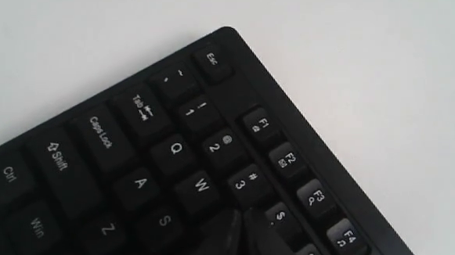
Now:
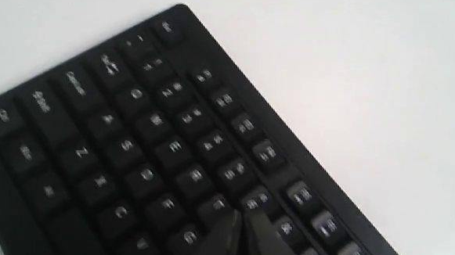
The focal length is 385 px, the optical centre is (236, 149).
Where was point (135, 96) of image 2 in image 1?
[174, 151]
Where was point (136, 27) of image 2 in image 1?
[174, 57]
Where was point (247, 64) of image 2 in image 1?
[304, 100]
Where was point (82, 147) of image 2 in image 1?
[108, 218]
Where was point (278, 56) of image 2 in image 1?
[342, 90]
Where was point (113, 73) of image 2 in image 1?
[146, 119]
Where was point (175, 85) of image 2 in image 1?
[224, 135]
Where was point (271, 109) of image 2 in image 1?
[344, 166]
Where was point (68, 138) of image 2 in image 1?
[90, 206]
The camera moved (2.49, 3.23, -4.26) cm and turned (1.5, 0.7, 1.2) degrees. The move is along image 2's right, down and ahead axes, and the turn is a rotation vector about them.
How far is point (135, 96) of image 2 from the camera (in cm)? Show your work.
In image 1: (174, 151)
Lens distortion: small
Corrected for the turn = (174, 151) rotated by (-1.5, -0.7, -1.2) degrees = (169, 162)
Disparity in y = 162 − 96 = 66 px
Pixels from centre = 162 − 149 = 13 px
Depth = (focal length × move down − pixels from centre × move ahead) ÷ disparity = (385 × 3.23 − 13 × (-4.26)) ÷ 66 = (1243.55 − (-55.38)) ÷ 66 = 1298.93 ÷ 66 = 19.7 cm
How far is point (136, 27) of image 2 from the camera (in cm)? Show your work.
In image 1: (174, 57)
Lens distortion: small
Corrected for the turn = (174, 57) rotated by (-1.5, -0.7, -1.2) degrees = (168, 69)
Disparity in y = 69 − 27 = 42 px
Pixels from centre = 69 − 149 = -80 px
Depth = (focal length × move down − pixels from centre × move ahead) ÷ disparity = (385 × 3.23 − (-80) × (-4.26)) ÷ 42 = (1243.55 − 340.8) ÷ 42 = 902.75 ÷ 42 = 21.5 cm
